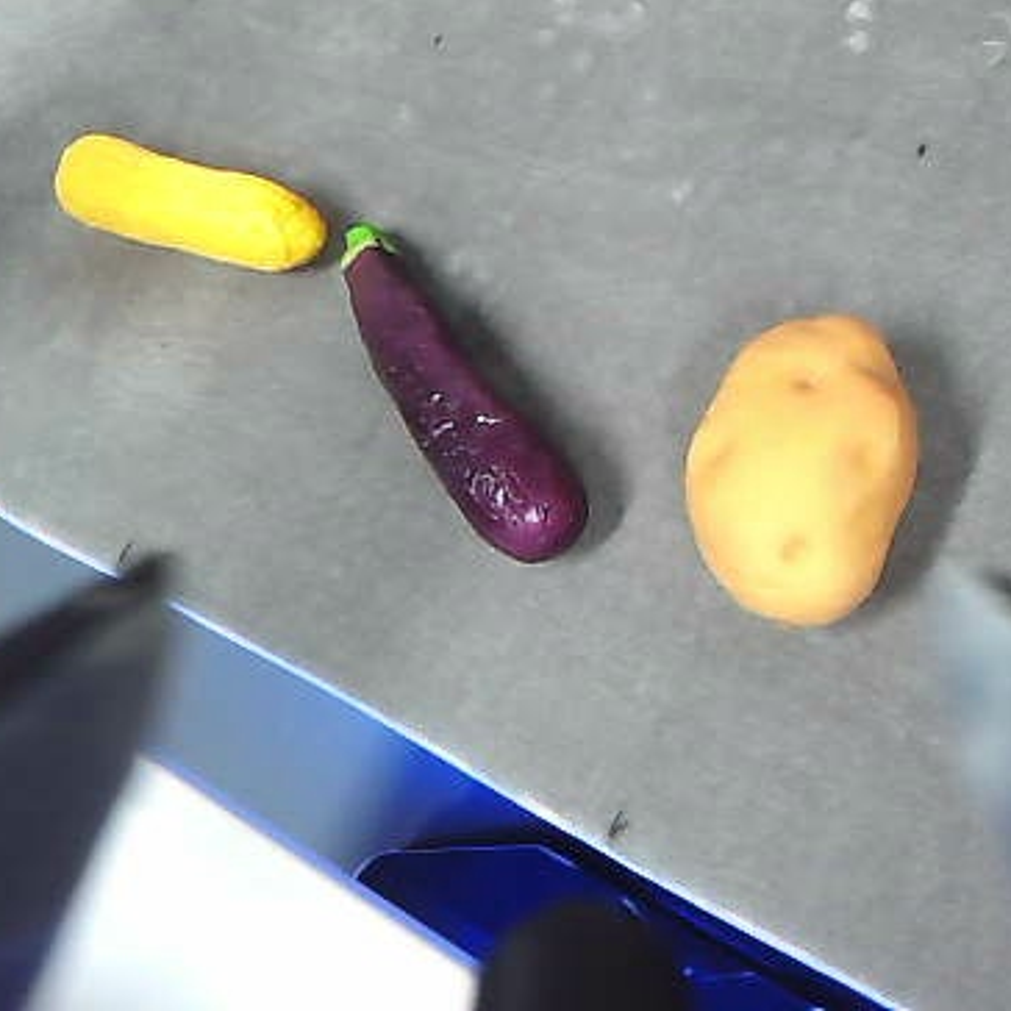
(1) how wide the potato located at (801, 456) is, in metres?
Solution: 0.06 metres
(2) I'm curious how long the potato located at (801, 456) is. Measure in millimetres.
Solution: 88 millimetres
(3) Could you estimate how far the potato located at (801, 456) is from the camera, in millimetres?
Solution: 345 millimetres
